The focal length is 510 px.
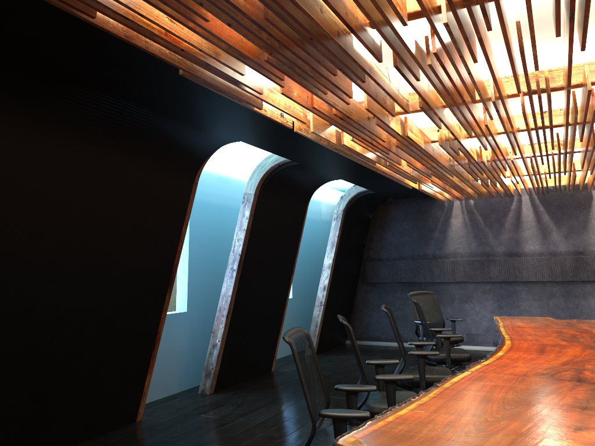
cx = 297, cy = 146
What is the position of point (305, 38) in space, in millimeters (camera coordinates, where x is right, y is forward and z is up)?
(48, 2930, 621)

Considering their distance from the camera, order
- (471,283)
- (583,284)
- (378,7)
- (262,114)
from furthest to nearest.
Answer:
(471,283) → (583,284) → (262,114) → (378,7)

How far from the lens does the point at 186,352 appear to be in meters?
7.24

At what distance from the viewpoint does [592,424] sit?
102 inches

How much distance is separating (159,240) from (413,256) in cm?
676

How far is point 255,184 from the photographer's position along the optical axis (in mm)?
7166

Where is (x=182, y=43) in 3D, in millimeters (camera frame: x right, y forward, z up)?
(-684, 3036, 613)

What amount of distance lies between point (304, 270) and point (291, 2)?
8.98 metres

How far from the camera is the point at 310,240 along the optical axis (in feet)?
37.1

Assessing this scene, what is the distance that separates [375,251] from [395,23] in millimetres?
9015

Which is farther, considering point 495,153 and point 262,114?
point 495,153

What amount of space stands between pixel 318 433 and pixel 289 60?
2.42 meters

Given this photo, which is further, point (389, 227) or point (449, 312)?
point (389, 227)

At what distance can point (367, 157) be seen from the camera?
613cm

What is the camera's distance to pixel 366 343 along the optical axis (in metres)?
10.9

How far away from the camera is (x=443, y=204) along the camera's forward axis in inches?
425

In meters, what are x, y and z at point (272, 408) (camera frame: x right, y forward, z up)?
(-0.30, 6.08, -3.13)

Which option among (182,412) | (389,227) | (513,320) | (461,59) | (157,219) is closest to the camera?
(461,59)

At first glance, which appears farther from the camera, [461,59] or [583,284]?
[583,284]

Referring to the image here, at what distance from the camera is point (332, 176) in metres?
8.05

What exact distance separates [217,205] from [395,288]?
4735 mm

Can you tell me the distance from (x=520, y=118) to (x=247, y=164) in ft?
16.4

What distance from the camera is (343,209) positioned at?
10024 millimetres
